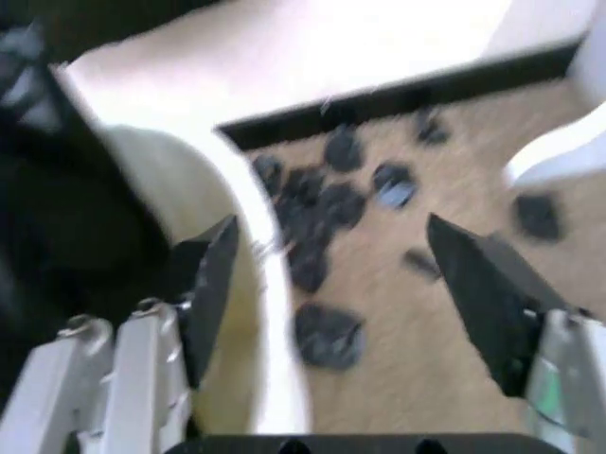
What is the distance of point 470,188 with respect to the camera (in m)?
0.444

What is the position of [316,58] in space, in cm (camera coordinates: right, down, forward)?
(2.3, -18.6, 44.7)

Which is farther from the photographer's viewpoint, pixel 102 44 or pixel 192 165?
pixel 102 44

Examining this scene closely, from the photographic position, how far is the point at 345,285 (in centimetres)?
42.1

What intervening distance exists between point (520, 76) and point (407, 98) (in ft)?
0.578

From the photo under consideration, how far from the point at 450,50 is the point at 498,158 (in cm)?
14.0

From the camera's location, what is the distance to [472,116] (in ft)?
1.608

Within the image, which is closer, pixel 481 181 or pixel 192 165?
pixel 192 165

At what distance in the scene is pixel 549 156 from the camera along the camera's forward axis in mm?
404

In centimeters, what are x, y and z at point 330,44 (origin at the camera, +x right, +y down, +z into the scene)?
(4.3, -19.5, 43.5)

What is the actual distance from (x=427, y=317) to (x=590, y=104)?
0.364 metres

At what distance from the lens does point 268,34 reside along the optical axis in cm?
42.0

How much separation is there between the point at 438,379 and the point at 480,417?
49 mm

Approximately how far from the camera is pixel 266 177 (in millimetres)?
515

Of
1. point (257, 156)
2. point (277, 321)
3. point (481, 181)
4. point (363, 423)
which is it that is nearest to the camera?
point (277, 321)

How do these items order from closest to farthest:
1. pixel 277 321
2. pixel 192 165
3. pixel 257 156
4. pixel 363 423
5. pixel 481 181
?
pixel 277 321 → pixel 192 165 → pixel 363 423 → pixel 481 181 → pixel 257 156

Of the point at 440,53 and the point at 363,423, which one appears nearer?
the point at 363,423

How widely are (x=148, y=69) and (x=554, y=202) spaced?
0.587m

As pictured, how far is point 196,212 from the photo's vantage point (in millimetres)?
266

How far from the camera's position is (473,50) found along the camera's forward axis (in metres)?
0.455

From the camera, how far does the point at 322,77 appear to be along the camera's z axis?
1.541 feet

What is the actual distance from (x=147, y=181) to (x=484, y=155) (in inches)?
17.95

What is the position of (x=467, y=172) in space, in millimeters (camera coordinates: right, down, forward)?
(246, -63, 455)
